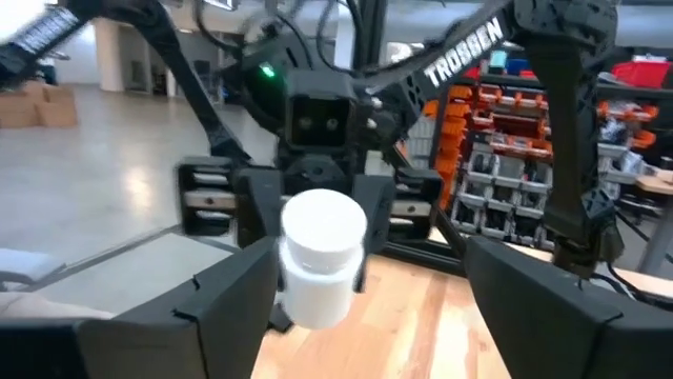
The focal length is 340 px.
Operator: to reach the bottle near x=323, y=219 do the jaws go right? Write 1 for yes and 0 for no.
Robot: 0
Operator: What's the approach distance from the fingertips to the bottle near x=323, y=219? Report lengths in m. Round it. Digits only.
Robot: 0.04
